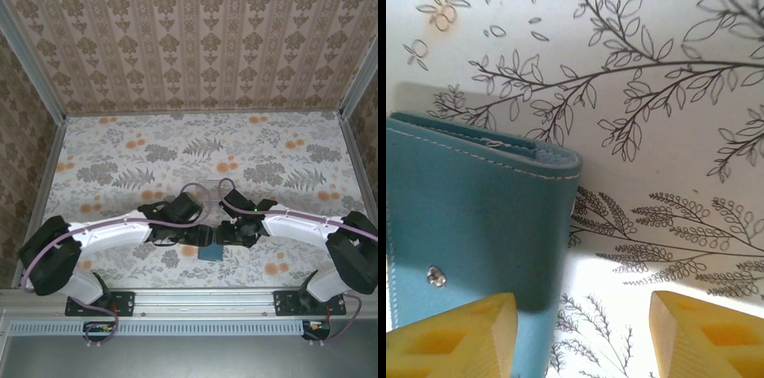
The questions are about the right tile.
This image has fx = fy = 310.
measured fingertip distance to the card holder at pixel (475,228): 1.6 in
